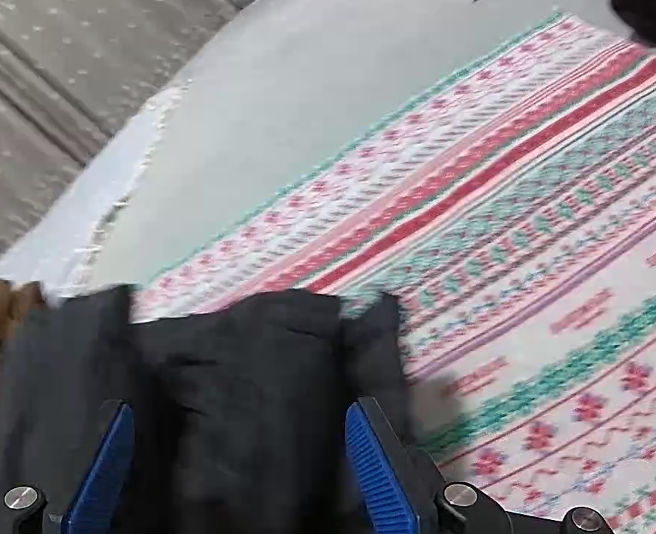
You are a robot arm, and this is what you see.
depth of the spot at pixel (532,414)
Roughly 17.7 cm from the viewpoint.

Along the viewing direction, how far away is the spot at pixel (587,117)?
Its depth is about 26.0 cm.

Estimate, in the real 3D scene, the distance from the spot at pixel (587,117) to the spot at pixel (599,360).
About 17.4 cm, straight-line.

